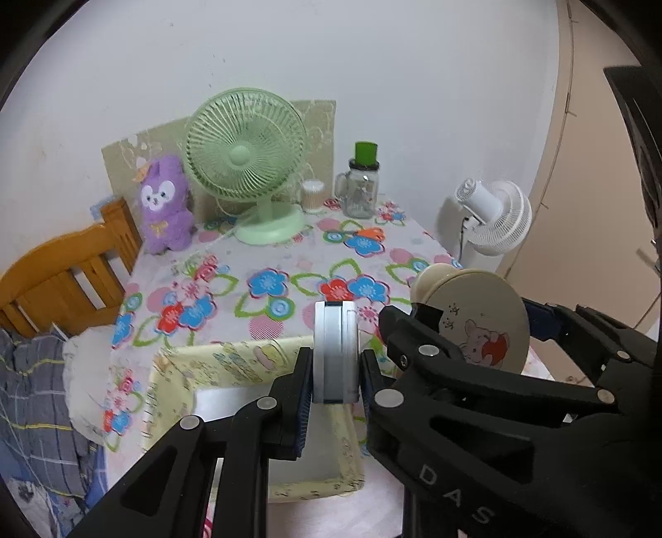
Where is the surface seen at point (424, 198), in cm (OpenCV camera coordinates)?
(31.9, -32.0, 81.4)

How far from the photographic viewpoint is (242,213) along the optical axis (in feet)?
2.056

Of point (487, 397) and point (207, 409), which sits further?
point (207, 409)

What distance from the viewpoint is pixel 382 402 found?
60mm

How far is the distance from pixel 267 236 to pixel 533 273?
4.297 feet

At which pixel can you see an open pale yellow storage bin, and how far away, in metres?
(231, 363), 0.250 metres

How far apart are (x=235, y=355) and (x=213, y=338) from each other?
138 millimetres

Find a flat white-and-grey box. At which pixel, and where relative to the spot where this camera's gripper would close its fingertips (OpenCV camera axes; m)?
(334,351), offset (0.001, -0.009, -0.027)

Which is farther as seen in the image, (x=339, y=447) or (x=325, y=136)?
(x=325, y=136)

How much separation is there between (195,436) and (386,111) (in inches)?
29.50

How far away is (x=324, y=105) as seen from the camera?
1.659 feet

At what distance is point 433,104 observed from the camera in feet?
1.854

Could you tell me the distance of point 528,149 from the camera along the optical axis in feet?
2.542

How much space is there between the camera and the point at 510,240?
2.152 feet

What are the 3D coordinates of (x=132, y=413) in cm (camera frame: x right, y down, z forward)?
(-28.8, 17.7, 24.7)

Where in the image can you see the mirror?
[481,318]

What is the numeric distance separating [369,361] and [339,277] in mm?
360

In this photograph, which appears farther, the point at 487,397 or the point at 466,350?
the point at 466,350

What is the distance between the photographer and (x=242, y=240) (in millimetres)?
531

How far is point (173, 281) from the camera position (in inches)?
17.22
